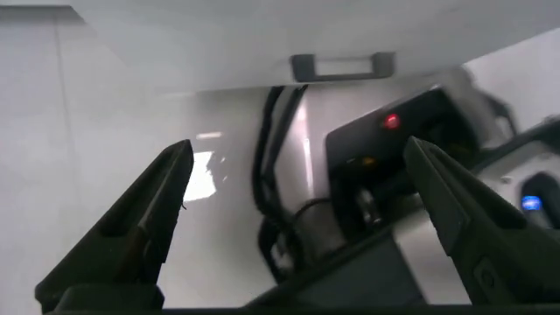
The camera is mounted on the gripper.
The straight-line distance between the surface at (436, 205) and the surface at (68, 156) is 78.3 cm.
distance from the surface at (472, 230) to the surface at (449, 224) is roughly 1.0 cm
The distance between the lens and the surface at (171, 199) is 9.9 cm.
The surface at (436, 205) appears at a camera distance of 9.6 cm.
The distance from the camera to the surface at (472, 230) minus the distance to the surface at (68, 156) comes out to -58.0 cm.
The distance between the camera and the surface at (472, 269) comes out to 7.9 cm.
